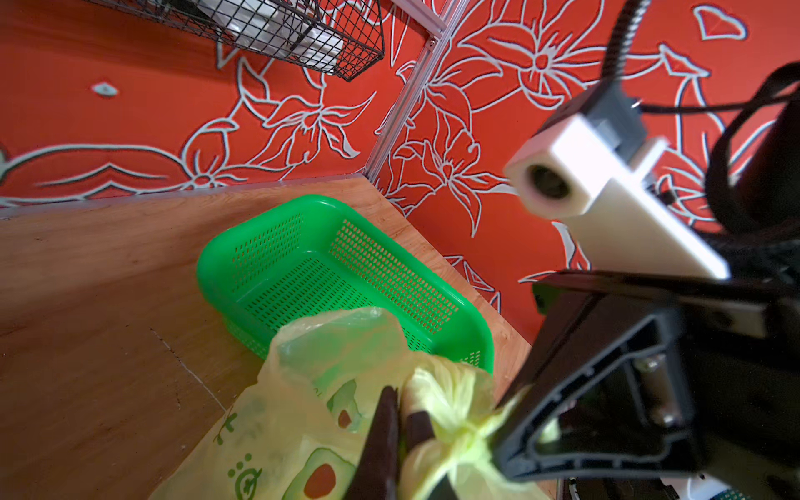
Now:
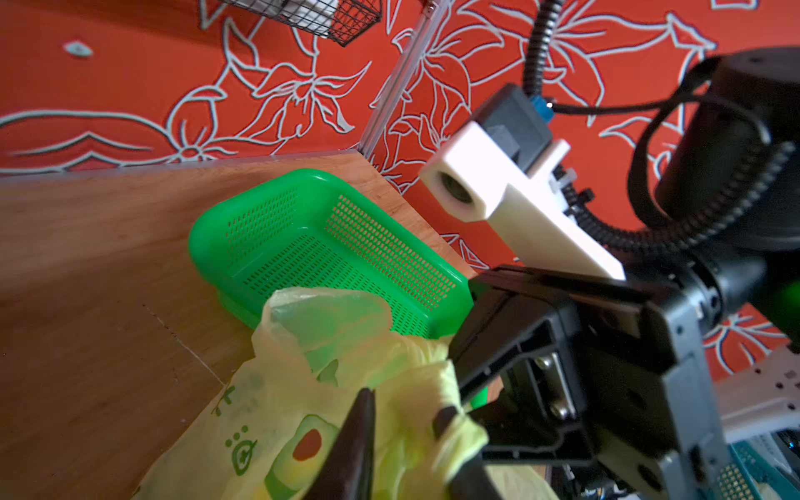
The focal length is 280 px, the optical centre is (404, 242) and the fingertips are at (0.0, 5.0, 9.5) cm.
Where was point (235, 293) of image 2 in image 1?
[239, 317]
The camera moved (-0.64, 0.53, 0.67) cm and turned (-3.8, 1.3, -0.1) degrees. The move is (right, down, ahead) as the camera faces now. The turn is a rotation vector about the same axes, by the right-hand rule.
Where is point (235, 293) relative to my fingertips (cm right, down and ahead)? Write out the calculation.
Same point in image 1: (239, 317)
Lens distortion: small
Without the rotation = (239, 317) rotated by (3.8, -1.3, 0.1) degrees = (233, 298)
Disparity in y = 298 - 293 = 5 px, too small to triangulate
Depth ≈ 26.4 cm
Right of the camera ≈ -16.0 cm
Down from the camera ≈ 4.6 cm
Offset = (right, down, depth) - fingertips = (-16.0, 4.6, 26.4) - (0.0, 5.0, 9.5) = (-16.0, -0.4, 16.9) cm
Between the fingers? no
